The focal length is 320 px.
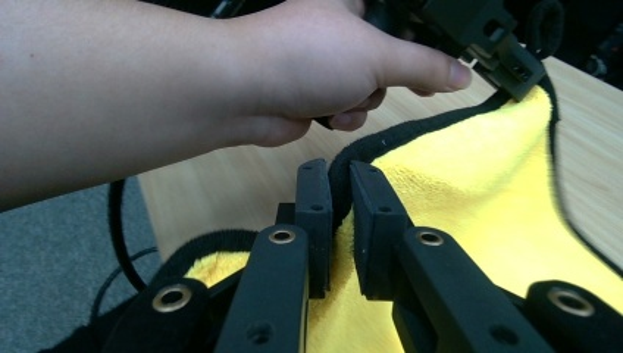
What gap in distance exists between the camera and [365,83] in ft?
0.489

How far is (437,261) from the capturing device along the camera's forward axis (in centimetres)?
6.3

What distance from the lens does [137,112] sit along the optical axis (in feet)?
0.410

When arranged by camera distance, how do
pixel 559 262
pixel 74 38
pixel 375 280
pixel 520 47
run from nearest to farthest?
pixel 375 280
pixel 74 38
pixel 520 47
pixel 559 262

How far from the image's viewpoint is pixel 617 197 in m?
0.285

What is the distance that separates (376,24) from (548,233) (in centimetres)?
21.0

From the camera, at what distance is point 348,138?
0.313m

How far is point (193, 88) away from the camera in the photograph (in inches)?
5.10

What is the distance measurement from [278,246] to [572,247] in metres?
0.271

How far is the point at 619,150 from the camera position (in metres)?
0.335

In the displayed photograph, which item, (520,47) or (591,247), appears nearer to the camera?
(520,47)

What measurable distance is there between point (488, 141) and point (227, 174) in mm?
193

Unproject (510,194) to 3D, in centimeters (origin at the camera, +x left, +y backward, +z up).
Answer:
(-16.6, -26.3, -1.5)

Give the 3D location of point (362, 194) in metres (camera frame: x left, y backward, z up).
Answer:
(-0.014, -0.086, -0.005)

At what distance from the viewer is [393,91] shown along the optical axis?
1.215 feet

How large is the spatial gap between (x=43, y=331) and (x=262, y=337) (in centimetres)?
109.9

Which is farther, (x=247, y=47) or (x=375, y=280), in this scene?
(x=247, y=47)
